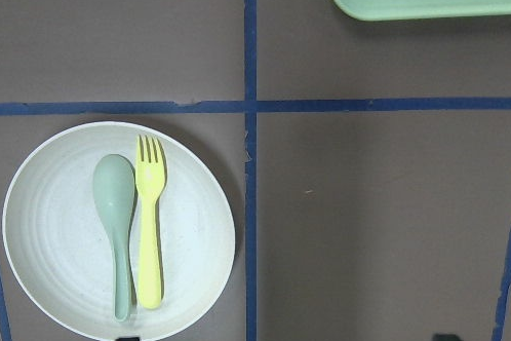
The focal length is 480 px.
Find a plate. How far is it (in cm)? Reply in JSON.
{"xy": [53, 234], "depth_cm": 43.2}
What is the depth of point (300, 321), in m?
0.463
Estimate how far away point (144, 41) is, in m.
0.387
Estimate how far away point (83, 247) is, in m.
0.439
